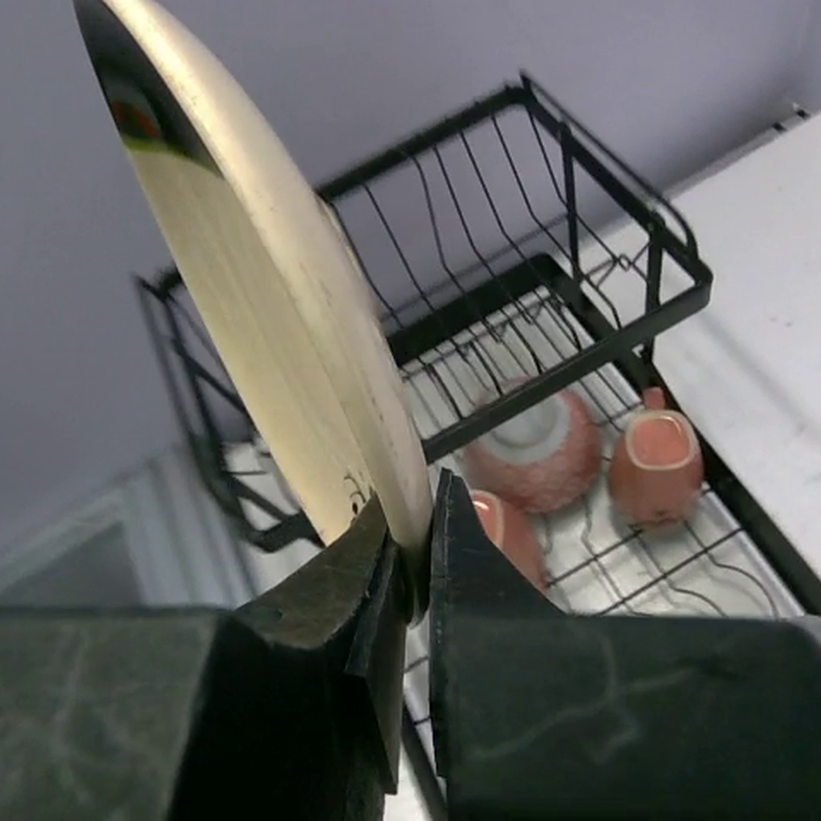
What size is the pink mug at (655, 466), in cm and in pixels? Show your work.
Actual size ≈ 10.0 cm
Edges: (655, 387), (655, 525)
Size in pixels = 525 - 387 = 138 px
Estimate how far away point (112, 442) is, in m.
0.621
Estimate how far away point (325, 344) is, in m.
0.097
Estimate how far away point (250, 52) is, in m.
0.418
